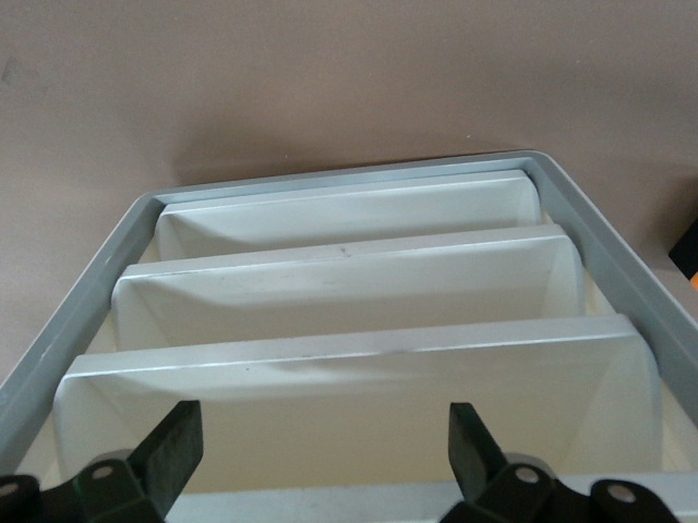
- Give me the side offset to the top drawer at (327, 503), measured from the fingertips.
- Right 0.003m.
